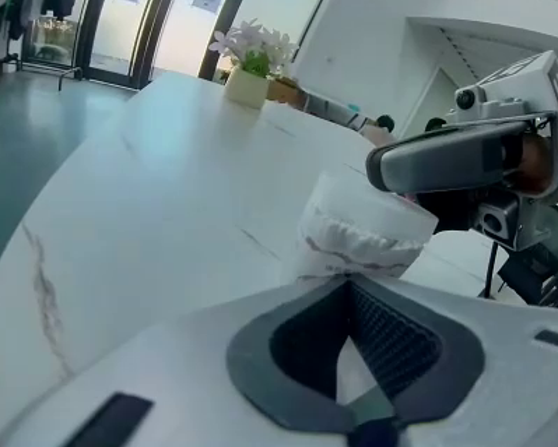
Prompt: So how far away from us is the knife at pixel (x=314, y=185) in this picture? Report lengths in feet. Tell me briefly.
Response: I can't see the knife here.

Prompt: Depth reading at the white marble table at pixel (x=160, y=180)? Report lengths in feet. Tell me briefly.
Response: It's about 0.6 ft away.

